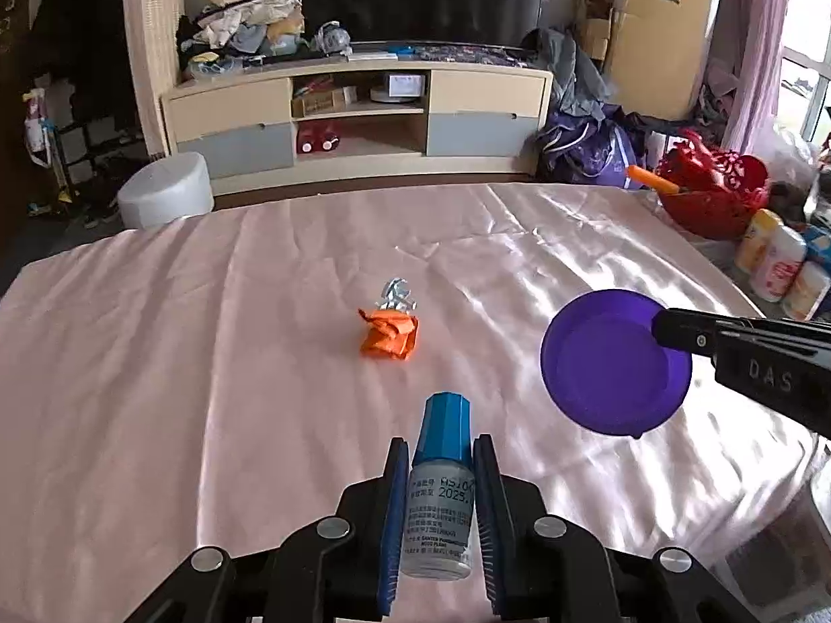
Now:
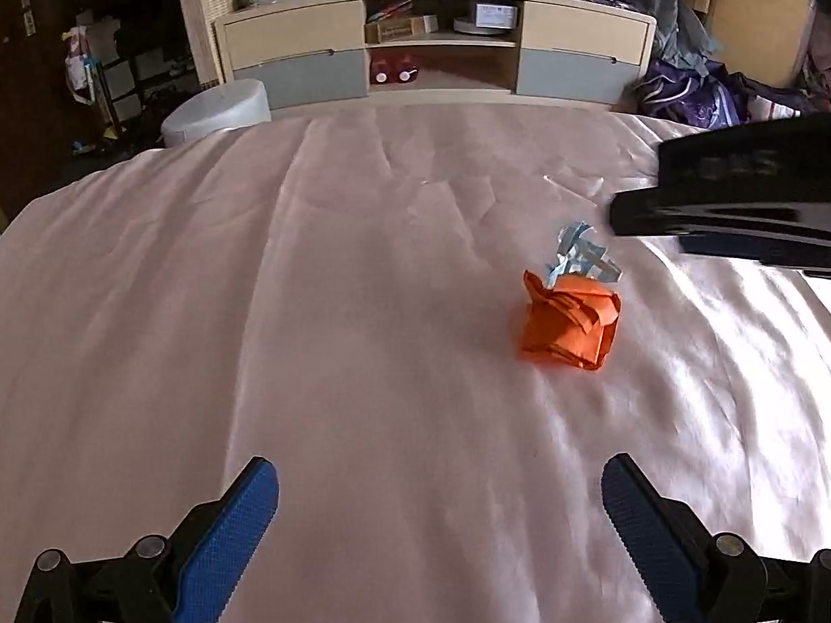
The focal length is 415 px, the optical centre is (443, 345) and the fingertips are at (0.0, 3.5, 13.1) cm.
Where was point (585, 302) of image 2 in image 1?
[390, 322]
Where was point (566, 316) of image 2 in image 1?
[379, 330]
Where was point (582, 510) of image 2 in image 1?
[388, 427]
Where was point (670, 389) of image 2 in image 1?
[451, 368]
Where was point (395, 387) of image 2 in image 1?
[294, 374]
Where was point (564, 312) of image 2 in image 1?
[378, 328]
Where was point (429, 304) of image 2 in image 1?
[313, 332]
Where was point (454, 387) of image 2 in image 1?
[324, 373]
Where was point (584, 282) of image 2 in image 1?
[392, 311]
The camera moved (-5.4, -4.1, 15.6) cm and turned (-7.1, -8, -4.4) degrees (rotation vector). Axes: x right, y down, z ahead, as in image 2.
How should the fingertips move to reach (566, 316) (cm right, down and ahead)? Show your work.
Match in image 1: (379, 330)
Lens distortion: small
With the camera's turn undone = (379, 330) rotated by (7.1, 8, 4.4) degrees = (440, 276)
Shift in x = 440 - 566 = -126 px
Pixels from centre = 440 - 443 = -3 px
Depth = (focal length * move right - pixels from centre * move ahead) / shift = (415 * (-5.4) - (-3) * 15.6) / (-126) = (-2241 - (-46.8)) / (-126) = -2194.2 / (-126) = 17.4 cm
Right of the camera: about 5.3 cm
Down from the camera: about -1.3 cm
Offset = (right, down, depth) - fingertips = (5.3, -1.3, 17.4) - (0.0, 3.5, 13.1) = (5.3, -4.8, 4.3) cm
Would the fingertips close on that exact spot? no
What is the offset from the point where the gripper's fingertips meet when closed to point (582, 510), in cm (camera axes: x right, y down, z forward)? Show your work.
Match in image 1: (388, 427)
Lens distortion: too large to triangulate
Depth by eye: about 14.1 cm
Right of the camera: about 5.2 cm
Down from the camera: about 6.2 cm
Offset = (right, down, depth) - fingertips = (5.2, 6.2, 14.1) - (0.0, 3.5, 13.1) = (5.2, 2.7, 1.0) cm
Would the fingertips close on that exact spot? no
